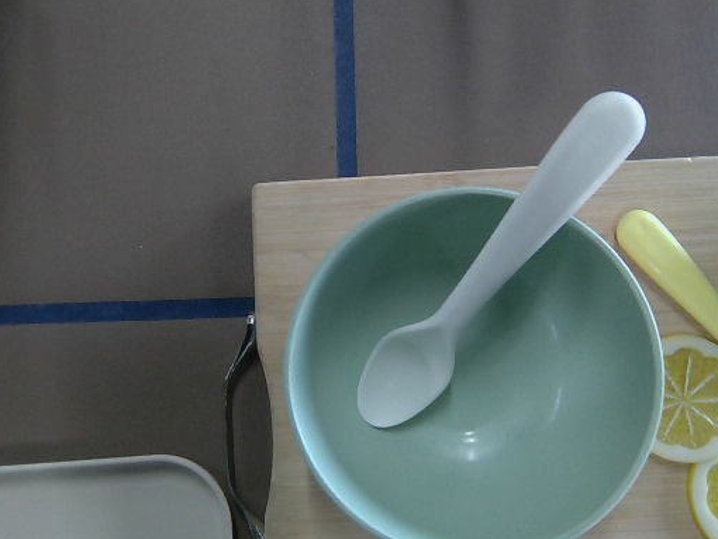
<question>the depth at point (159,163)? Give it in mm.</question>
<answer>334</answer>
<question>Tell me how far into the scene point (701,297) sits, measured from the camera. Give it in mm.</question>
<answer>312</answer>
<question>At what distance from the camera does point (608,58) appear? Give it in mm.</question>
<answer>338</answer>
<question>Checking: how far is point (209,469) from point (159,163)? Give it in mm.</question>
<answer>157</answer>
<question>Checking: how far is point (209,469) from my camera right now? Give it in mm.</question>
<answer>319</answer>
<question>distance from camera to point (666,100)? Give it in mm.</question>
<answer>335</answer>
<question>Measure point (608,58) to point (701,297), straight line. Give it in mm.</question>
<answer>129</answer>
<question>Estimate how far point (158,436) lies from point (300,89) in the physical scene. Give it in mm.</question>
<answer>190</answer>
